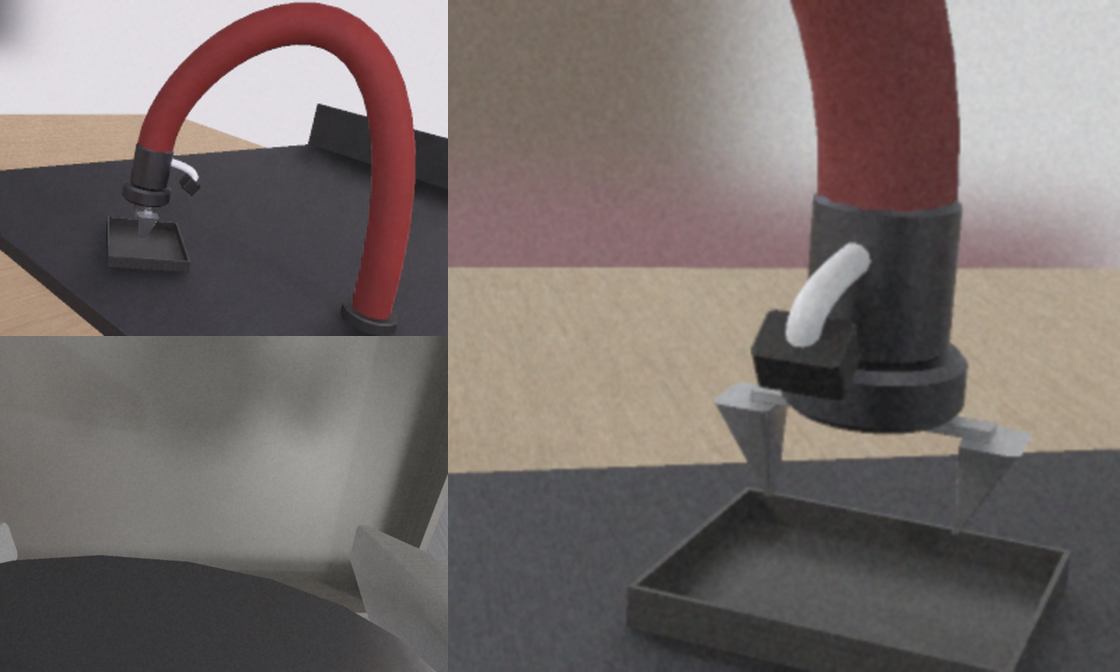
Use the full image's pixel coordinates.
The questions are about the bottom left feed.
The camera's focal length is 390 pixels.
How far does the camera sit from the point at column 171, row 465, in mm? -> I'd say 134 millimeters.
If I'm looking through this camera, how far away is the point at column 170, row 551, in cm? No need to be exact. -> It's roughly 15 centimeters from the lens.
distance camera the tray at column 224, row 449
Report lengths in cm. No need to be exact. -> Looks like 13 centimeters.
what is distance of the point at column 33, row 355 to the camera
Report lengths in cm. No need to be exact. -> I'd estimate 11 centimeters.
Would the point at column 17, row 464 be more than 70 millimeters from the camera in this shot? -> yes
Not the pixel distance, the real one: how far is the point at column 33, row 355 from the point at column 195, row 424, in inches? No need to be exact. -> I get 2 inches.
